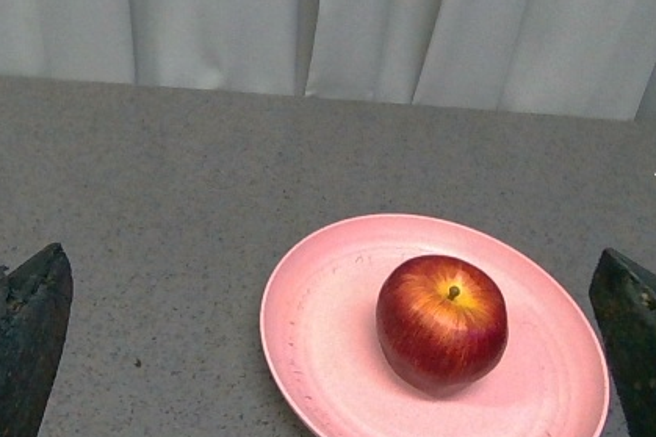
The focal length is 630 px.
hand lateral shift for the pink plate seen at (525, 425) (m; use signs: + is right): +0.148
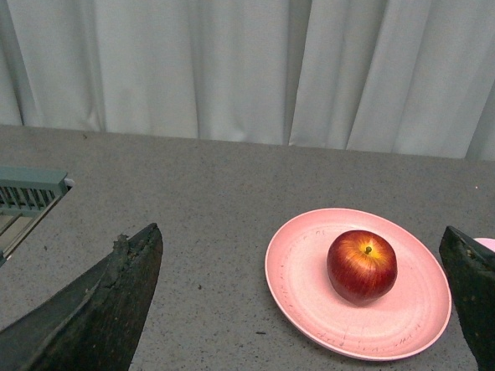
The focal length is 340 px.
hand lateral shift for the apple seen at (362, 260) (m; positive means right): +0.095
